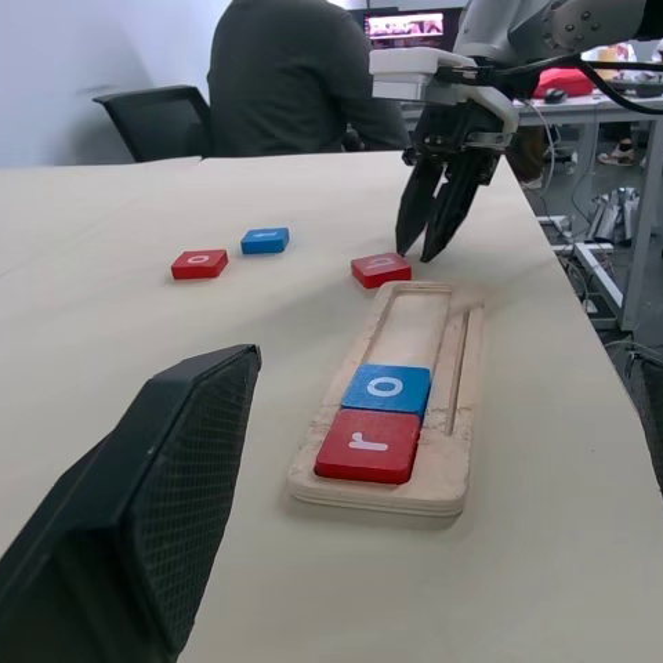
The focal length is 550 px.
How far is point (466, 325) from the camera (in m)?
0.272
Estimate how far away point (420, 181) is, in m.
0.347
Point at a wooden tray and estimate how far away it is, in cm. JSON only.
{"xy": [427, 325], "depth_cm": 27.5}
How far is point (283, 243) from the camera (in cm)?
38.9
